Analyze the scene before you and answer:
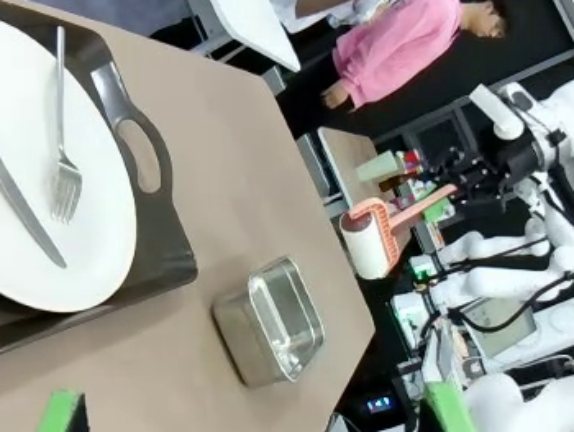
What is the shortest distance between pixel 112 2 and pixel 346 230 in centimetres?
243.3

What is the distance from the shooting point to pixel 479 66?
4155 mm

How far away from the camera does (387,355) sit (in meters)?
2.21

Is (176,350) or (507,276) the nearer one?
(176,350)

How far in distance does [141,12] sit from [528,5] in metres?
2.74

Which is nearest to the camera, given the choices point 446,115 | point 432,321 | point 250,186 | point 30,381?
point 30,381

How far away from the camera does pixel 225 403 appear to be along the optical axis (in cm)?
58.8

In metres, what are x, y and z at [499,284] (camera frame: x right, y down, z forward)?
(0.807, 0.255, 2.154)

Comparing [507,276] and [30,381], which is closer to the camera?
[30,381]

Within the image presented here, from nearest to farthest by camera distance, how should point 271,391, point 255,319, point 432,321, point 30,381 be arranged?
point 30,381, point 255,319, point 271,391, point 432,321

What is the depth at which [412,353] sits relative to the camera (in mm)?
2168

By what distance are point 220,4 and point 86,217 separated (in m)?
0.88

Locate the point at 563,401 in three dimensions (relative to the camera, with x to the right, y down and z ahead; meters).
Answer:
(0.484, 0.315, 0.926)

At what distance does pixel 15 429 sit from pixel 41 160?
218 mm

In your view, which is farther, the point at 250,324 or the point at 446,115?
the point at 446,115

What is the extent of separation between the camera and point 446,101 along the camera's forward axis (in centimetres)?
430.1

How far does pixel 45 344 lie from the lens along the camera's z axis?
39.8cm

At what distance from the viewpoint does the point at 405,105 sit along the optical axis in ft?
14.47

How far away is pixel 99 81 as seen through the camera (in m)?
0.59

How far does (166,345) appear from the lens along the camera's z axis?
0.54 meters

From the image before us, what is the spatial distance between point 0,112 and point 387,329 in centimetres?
192.0

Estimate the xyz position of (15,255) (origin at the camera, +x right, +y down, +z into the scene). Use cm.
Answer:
(-18.8, 2.7, 38.5)

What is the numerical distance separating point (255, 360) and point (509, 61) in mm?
4040
